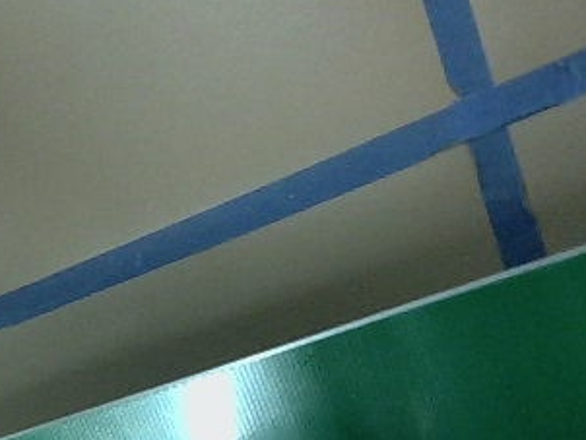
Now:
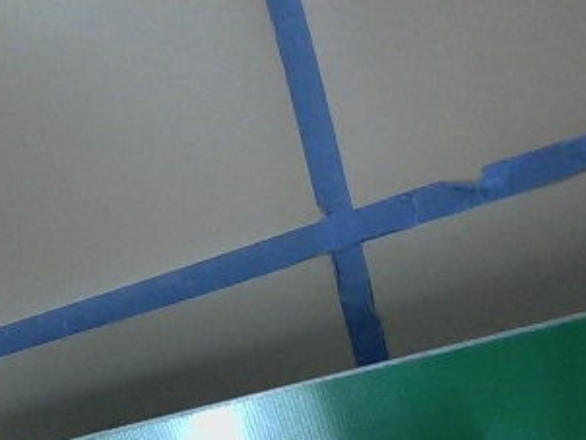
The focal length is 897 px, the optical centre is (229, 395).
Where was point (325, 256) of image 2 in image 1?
[461, 147]
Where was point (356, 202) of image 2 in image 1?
[497, 77]
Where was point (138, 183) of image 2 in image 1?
[221, 82]
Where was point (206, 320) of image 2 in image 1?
[314, 239]
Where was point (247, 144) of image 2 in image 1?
[355, 20]
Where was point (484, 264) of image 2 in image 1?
out of view
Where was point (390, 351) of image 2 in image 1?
[551, 254]
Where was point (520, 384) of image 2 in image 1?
out of view
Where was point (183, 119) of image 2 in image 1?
out of view
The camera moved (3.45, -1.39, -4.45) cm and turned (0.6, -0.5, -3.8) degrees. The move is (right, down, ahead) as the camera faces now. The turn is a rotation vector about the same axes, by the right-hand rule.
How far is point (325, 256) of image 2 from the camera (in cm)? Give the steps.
Match in image 1: (461, 147)
Lens distortion: small
Corrected for the turn = (461, 147) rotated by (-0.6, 0.5, 3.8) degrees = (484, 173)
Shift in x = 484 − 325 = 159 px
Pixels from centre = 484 − 229 = 255 px
Depth = (focal length × move right − pixels from centre × move ahead) ÷ shift = (897 × 3.45 − 255 × (-4.45)) ÷ 159 = (3094.65 − (-1134.75)) ÷ 159 = 4229.4 ÷ 159 = 26.6 cm
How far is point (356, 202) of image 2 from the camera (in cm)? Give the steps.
Match in image 1: (497, 77)
Lens distortion: small
Corrected for the turn = (497, 77) rotated by (-0.6, 0.5, 3.8) degrees = (525, 105)
Shift in x = 525 − 356 = 169 px
Pixels from centre = 525 − 229 = 296 px
Depth = (focal length × move right − pixels from centre × move ahead) ÷ shift = (897 × 3.45 − 296 × (-4.45)) ÷ 169 = (3094.65 − (-1317.2)) ÷ 169 = 4411.85 ÷ 169 = 26.1 cm
